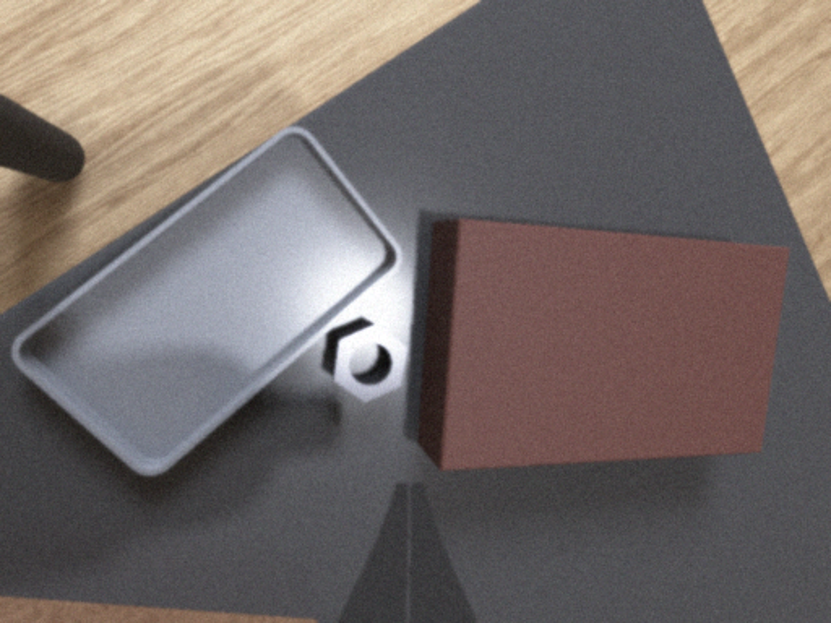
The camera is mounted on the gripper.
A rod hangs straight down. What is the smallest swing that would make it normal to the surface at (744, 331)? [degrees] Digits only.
0
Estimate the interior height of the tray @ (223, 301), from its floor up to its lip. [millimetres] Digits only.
10
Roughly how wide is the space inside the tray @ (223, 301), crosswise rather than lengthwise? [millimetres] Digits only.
59
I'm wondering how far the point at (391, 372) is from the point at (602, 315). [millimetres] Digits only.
84
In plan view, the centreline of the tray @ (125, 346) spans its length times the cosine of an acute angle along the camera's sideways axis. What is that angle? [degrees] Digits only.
39
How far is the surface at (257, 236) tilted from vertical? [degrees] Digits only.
90
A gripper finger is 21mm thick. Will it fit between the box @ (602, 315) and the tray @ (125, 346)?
Nope
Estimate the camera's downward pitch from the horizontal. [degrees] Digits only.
71
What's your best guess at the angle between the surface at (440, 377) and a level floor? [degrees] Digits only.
89
